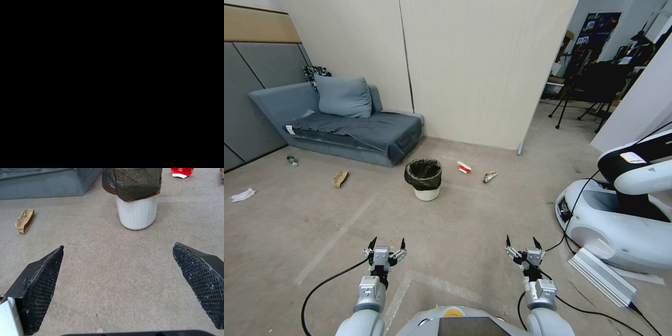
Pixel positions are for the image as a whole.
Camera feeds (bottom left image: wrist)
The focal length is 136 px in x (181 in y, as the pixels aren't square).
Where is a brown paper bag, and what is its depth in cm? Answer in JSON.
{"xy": [25, 220], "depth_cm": 100.2}
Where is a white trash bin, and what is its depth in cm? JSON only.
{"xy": [137, 213], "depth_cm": 66.1}
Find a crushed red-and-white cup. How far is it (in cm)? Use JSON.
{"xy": [181, 168], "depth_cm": 93.9}
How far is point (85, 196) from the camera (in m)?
1.106
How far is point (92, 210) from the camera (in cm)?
94.9
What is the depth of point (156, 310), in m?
0.431
